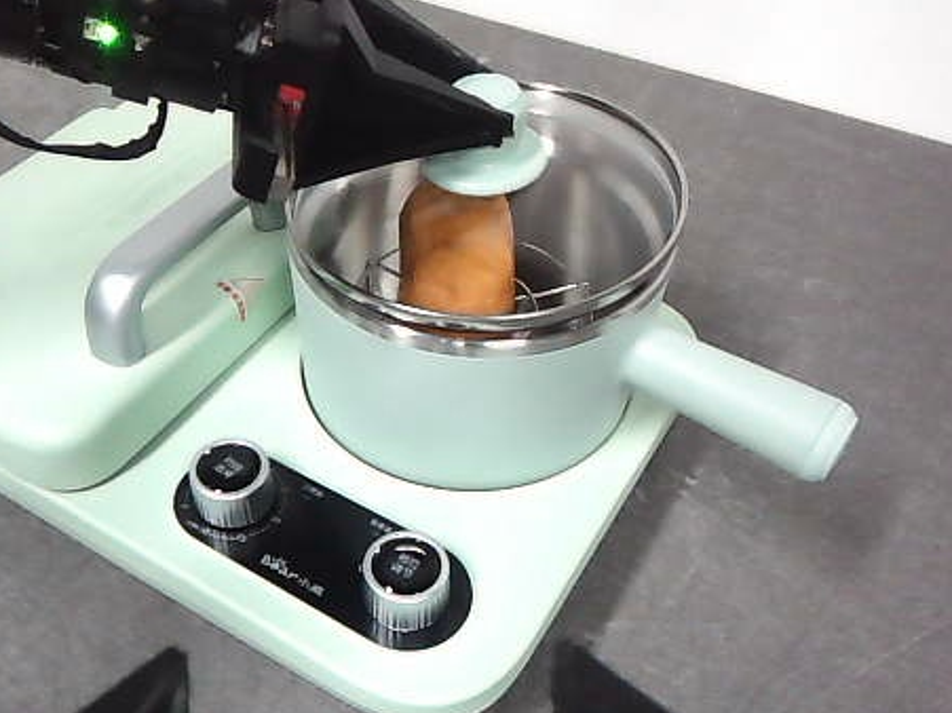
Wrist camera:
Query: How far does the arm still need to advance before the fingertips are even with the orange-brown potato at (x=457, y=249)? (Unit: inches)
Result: About 10.7 in, forward only.
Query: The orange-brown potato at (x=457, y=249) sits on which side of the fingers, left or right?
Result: Right, as far as I can tell.
